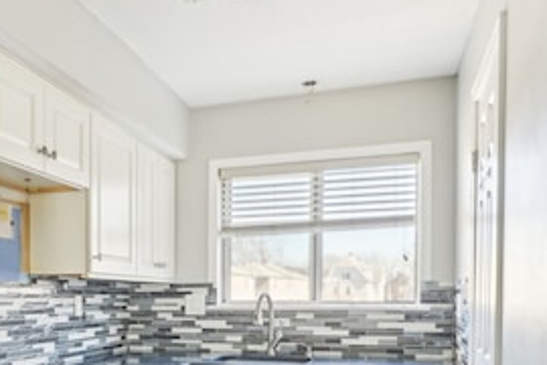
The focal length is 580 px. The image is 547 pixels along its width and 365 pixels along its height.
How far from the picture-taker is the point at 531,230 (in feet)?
5.16

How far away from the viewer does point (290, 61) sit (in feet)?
10.9

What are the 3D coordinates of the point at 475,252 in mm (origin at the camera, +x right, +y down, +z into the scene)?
(846, 325, 2672)

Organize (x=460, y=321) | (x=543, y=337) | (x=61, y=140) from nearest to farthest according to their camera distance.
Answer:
(x=543, y=337)
(x=61, y=140)
(x=460, y=321)

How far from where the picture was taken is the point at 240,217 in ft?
12.7

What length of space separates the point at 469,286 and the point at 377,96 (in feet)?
4.62

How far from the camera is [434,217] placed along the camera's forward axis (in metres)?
3.58

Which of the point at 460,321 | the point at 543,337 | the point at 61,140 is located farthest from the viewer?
the point at 460,321

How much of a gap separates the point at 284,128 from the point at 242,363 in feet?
5.12

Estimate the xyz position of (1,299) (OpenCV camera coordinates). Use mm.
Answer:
(-1229, 519, 2388)

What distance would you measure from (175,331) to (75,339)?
816 millimetres

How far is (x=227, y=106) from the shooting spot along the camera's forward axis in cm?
392

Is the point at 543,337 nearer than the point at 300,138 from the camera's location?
Yes

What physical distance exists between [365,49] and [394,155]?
2.44ft

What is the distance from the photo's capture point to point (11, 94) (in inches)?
82.4

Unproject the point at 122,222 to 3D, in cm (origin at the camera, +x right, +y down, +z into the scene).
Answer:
(-81, 21, 298)

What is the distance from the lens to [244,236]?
3.83m

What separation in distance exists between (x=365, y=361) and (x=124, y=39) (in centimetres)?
218

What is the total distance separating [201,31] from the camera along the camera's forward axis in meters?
2.88

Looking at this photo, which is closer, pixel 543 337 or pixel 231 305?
pixel 543 337

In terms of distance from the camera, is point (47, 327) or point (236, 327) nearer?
point (47, 327)

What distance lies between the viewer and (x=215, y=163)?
12.7 ft

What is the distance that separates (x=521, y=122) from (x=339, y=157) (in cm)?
200
